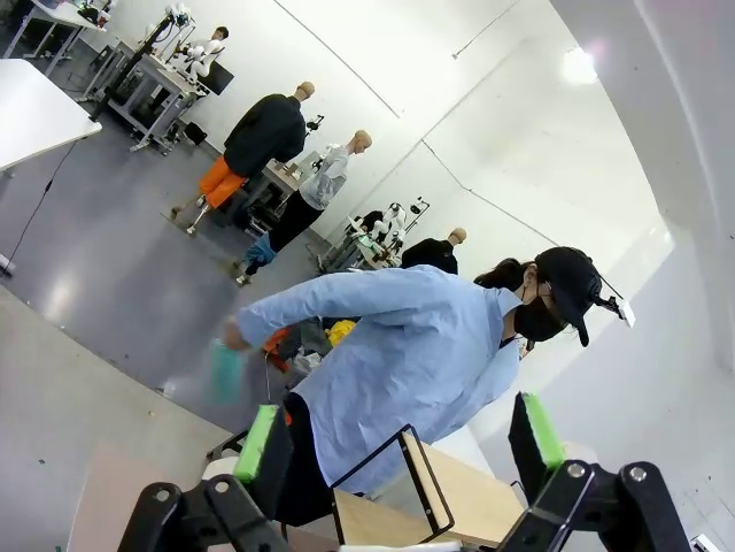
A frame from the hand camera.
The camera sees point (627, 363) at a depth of 224cm.
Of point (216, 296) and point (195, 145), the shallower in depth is point (216, 296).
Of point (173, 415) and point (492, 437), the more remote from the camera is point (492, 437).
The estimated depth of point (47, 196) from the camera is 220cm.
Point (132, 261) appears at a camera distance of 257cm.
